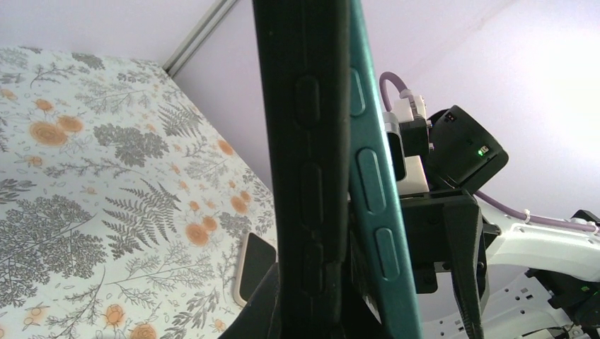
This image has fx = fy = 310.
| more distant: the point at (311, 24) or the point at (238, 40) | point at (238, 40) |
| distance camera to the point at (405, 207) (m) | 0.20 |
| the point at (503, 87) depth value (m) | 0.65 |
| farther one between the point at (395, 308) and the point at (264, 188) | point at (264, 188) |
